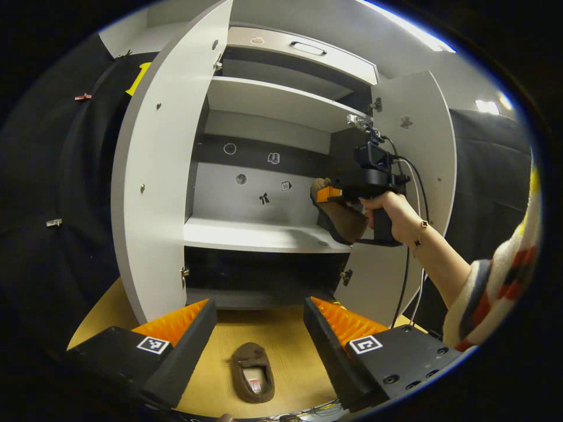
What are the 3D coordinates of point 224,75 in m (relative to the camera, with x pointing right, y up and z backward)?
(-0.200, 0.613, -0.528)

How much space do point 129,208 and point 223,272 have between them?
1.694 feet

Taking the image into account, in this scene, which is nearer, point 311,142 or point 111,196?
point 111,196

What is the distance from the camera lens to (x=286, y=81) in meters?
0.564

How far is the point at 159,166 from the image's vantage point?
19.3cm

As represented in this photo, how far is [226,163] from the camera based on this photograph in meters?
0.635

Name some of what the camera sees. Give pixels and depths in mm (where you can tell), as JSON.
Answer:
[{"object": "striped sleeve", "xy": [495, 287]}, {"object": "shoe cabinet", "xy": [261, 234], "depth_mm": 523}, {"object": "wooden floor", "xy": [290, 346], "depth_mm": 410}]

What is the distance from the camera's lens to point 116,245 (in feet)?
0.407

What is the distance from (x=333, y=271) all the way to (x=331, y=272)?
0.016 m

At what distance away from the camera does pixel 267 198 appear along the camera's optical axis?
0.705 m

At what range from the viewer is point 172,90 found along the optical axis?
158 mm

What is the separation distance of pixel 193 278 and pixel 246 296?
180 millimetres

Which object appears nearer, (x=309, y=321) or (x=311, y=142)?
(x=309, y=321)

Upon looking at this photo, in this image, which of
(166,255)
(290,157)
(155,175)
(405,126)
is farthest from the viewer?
(290,157)

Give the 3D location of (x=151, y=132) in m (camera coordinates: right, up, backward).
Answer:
(-0.134, 0.097, -0.147)

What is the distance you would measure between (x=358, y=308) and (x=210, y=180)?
0.669 metres

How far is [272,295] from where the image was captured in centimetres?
50.6

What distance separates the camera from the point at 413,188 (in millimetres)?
336
